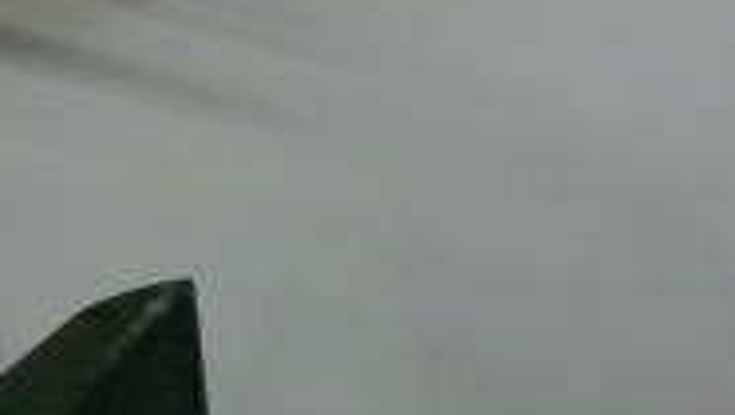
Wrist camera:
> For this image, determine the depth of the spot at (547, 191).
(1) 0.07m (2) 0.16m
(2)
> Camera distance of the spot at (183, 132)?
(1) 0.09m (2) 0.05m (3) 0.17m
(3)
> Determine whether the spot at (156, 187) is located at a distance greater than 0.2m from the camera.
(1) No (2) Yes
(1)
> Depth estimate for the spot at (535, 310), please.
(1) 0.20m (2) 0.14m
(2)
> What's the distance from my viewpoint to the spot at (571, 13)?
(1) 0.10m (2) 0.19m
(2)
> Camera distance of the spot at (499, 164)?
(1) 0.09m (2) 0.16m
(2)
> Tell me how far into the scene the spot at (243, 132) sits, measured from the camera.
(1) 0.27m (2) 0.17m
(2)
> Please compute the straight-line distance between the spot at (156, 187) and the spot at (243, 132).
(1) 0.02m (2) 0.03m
(1)
